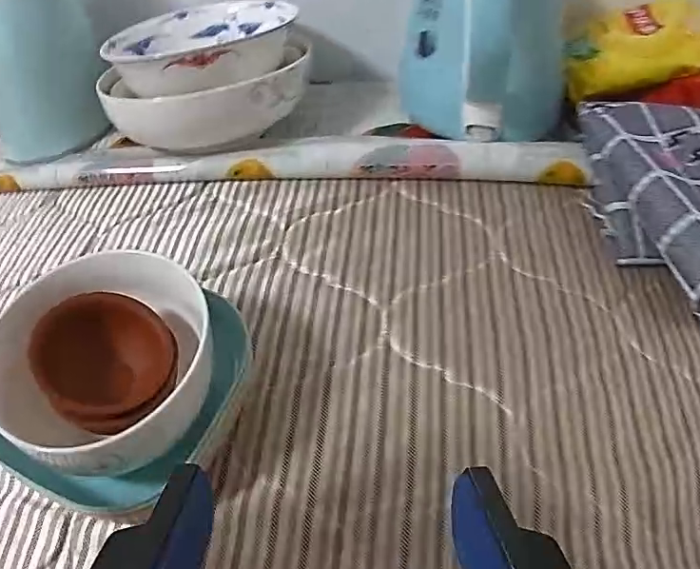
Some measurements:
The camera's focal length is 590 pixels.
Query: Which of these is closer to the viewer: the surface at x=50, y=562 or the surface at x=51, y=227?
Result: surface at x=50, y=562
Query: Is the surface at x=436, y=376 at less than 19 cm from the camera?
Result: no
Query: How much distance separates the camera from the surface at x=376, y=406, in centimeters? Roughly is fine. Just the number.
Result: 31
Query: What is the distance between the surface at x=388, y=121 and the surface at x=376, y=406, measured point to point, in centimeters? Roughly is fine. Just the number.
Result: 31
